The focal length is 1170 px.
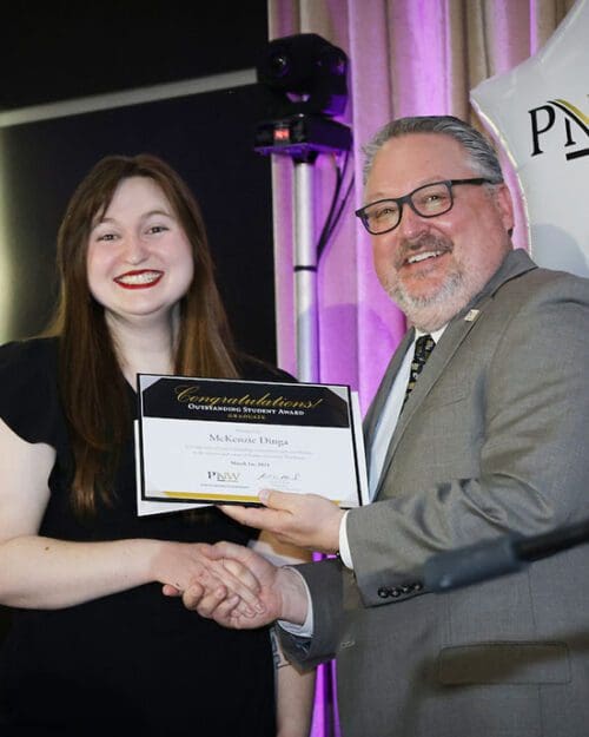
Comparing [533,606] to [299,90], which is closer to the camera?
[533,606]

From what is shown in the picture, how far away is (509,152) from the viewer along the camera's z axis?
9.37 ft

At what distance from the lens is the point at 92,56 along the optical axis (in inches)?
182

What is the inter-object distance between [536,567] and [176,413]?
0.82 meters

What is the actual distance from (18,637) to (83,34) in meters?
2.81

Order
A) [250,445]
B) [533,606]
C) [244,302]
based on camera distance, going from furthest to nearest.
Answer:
1. [244,302]
2. [250,445]
3. [533,606]

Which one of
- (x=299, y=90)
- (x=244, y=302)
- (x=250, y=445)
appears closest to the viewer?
(x=250, y=445)

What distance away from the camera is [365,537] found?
214 cm

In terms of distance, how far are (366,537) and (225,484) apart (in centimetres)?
37

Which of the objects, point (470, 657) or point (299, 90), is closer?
point (470, 657)

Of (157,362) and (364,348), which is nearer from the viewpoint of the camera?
(157,362)

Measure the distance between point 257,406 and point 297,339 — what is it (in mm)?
1217

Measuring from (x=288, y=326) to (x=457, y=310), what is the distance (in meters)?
1.55

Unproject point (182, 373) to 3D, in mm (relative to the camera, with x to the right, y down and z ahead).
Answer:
(-268, 11, 2803)

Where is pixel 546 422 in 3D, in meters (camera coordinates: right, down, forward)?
(0.44, 0.09, 2.05)

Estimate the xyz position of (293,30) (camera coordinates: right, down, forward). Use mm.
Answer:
(-2, -1158, 4023)

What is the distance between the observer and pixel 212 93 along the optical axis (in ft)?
14.3

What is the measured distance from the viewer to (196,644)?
101 inches

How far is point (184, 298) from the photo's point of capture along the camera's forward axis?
9.49ft

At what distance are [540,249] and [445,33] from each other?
117cm

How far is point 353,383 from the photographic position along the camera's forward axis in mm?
3896

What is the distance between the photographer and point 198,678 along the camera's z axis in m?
2.55

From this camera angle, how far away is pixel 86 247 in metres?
2.74
